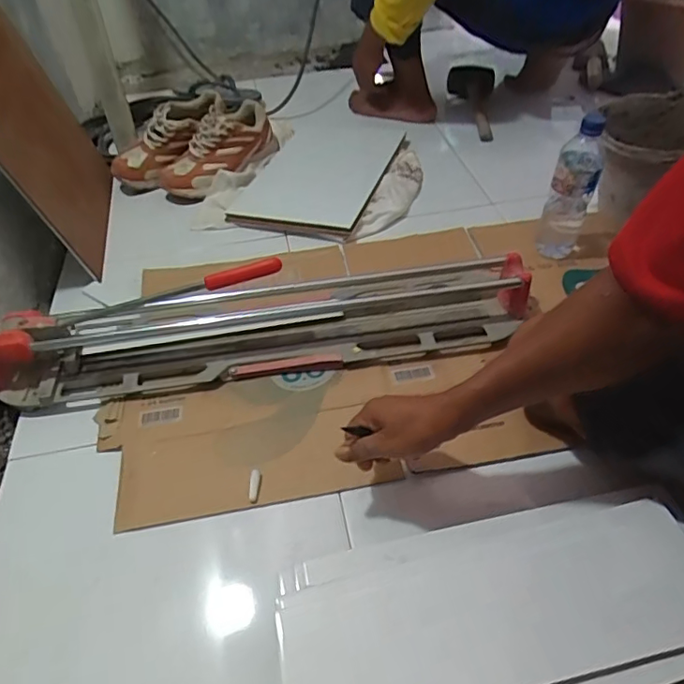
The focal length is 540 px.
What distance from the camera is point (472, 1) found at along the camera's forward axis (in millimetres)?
1199

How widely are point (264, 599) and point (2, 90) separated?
2.599 ft

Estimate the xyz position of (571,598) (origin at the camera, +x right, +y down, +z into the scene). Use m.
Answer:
(0.206, 0.230, 0.482)

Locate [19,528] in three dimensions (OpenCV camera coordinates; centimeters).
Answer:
(-37.5, 21.7, 62.3)

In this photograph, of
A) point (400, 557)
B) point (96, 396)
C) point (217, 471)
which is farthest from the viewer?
point (96, 396)

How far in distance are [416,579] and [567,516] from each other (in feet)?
0.565

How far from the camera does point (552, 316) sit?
49.3 centimetres

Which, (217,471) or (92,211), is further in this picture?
(92,211)

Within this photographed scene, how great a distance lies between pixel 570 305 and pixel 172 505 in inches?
18.92

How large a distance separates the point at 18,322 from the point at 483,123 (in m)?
1.130

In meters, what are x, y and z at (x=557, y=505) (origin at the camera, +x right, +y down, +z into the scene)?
(0.228, 0.174, 0.570)

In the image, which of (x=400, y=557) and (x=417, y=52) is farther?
(x=417, y=52)

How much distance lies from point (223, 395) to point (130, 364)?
14.6 cm

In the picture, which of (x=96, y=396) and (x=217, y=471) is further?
(x=96, y=396)

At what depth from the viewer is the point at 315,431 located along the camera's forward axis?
2.211 ft

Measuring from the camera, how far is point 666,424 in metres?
0.513

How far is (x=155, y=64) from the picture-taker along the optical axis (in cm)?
188.7

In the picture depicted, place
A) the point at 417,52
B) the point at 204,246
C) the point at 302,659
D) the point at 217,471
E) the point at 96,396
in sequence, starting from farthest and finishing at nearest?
the point at 417,52 > the point at 204,246 > the point at 96,396 > the point at 217,471 > the point at 302,659

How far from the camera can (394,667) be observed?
453 millimetres

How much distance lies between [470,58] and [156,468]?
1.616 m

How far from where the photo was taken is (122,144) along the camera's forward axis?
1.235m

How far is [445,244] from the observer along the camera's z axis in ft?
3.424

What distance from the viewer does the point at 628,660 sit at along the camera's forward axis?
44.9 cm
